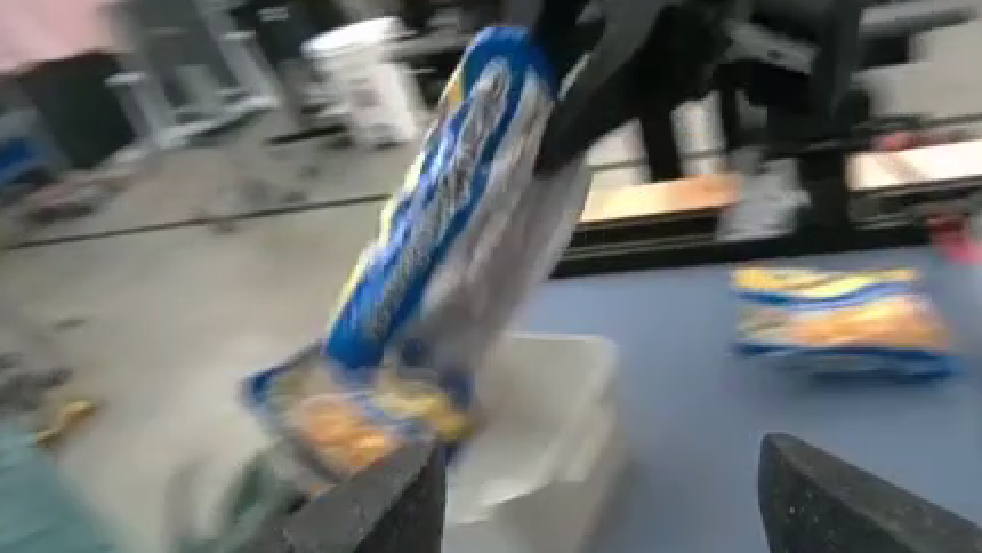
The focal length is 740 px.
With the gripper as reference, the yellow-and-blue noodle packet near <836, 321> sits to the right.
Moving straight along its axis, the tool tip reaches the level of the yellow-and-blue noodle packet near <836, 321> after 357 millimeters.
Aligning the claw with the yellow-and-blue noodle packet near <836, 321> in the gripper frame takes 183 millimeters right and 99 millimeters down.
